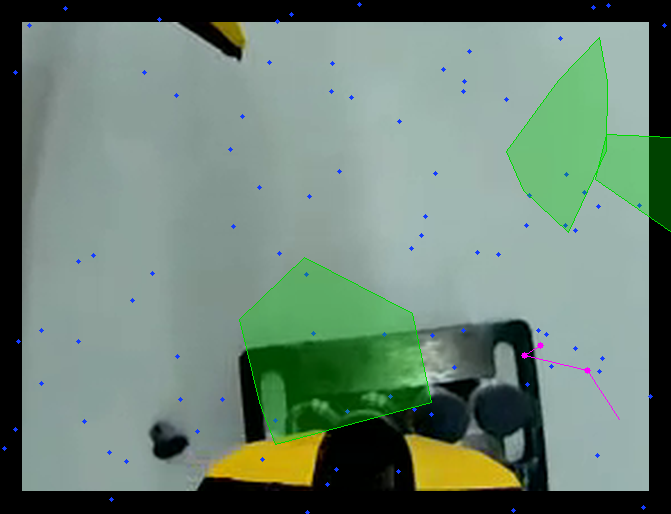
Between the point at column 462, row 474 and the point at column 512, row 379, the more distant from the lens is the point at column 512, row 379.
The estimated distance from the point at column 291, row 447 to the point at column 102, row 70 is twenty-seven centimetres.
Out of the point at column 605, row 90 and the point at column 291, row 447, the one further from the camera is the point at column 605, row 90.
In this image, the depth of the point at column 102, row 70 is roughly twenty-seven centimetres.
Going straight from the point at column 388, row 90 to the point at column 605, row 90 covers thirteen centimetres.
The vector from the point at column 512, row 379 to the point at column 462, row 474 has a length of fourteen centimetres.
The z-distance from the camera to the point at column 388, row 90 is twenty-five centimetres.
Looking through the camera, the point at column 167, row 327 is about twenty-three centimetres away.
